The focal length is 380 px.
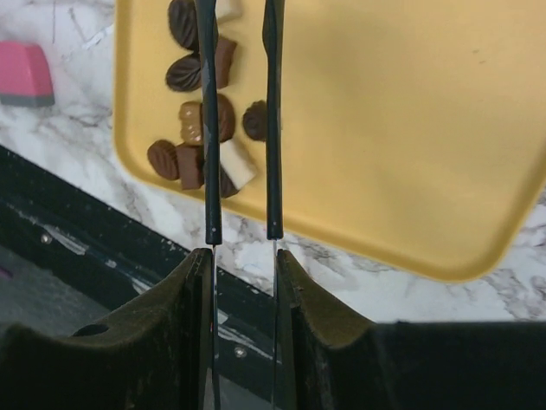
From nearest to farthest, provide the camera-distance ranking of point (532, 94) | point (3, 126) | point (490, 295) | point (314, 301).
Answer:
point (314, 301) < point (532, 94) < point (490, 295) < point (3, 126)

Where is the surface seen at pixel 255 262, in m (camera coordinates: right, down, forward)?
(-0.016, 0.050, 0.331)

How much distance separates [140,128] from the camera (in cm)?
30.9

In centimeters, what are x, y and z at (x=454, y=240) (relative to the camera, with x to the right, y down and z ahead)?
(12.9, 2.5, 27.0)

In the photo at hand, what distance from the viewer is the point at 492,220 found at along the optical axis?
0.845ft

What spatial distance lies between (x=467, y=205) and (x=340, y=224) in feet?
0.289

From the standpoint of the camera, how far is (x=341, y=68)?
249 millimetres

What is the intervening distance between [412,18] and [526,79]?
0.246ft

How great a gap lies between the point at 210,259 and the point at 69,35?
0.272 m

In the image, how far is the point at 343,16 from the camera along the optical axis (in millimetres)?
237

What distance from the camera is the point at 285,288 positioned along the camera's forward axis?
0.102 metres

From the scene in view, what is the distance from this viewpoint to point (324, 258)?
310mm

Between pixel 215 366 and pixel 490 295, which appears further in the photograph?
pixel 215 366

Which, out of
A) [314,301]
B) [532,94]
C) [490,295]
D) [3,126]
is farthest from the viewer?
[3,126]

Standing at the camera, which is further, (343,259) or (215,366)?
(215,366)

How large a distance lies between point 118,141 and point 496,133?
10.95 inches

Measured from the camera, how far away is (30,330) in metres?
0.035

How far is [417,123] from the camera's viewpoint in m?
0.249

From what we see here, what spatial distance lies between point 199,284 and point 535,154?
230 millimetres

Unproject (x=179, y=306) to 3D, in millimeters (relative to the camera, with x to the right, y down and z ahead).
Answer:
(-22, 24, 88)

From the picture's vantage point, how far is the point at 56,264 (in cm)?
40.6

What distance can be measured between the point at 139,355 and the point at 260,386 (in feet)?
1.203

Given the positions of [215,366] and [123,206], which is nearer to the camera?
[123,206]
